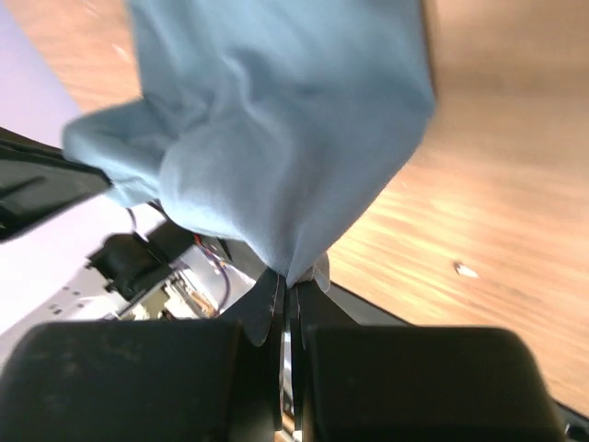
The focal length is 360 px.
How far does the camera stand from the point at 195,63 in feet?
0.76

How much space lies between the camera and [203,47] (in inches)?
8.68

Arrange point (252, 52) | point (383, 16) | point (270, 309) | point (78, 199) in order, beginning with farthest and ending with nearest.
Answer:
point (78, 199), point (252, 52), point (383, 16), point (270, 309)

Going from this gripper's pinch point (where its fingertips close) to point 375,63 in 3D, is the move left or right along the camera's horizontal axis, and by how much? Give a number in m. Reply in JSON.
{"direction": "right", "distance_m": 0.037}

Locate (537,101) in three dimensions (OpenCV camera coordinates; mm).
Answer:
(83, -41, 122)

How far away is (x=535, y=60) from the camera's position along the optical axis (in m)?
0.12

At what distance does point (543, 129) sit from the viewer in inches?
4.97

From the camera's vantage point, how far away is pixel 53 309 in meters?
0.45

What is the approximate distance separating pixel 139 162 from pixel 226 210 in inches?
3.71

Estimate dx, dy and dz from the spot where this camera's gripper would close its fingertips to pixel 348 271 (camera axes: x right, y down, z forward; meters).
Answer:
(0.048, 0.025, 0.161)

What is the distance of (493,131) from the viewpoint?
0.14 metres

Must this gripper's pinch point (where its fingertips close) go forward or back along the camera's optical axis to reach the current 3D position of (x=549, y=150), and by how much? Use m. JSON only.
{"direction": "back", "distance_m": 0.020}

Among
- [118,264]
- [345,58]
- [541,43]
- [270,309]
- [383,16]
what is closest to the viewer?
[270,309]

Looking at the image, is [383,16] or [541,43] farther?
[383,16]

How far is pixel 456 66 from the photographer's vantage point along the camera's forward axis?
13.3 cm

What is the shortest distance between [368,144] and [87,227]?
783 mm

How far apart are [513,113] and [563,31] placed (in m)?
0.03

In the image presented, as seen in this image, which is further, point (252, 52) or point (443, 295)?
point (443, 295)

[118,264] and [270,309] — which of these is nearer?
[270,309]

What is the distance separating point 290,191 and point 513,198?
95 mm

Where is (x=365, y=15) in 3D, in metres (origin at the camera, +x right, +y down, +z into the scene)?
(0.028, -0.081, 0.141)

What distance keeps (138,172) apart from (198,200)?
0.07 m

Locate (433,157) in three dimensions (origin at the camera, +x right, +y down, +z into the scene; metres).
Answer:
(0.064, -0.029, 0.169)

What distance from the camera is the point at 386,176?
15.4 centimetres

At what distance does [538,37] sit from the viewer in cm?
11.0

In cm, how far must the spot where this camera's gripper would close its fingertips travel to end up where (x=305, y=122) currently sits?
7.3

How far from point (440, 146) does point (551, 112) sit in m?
0.05
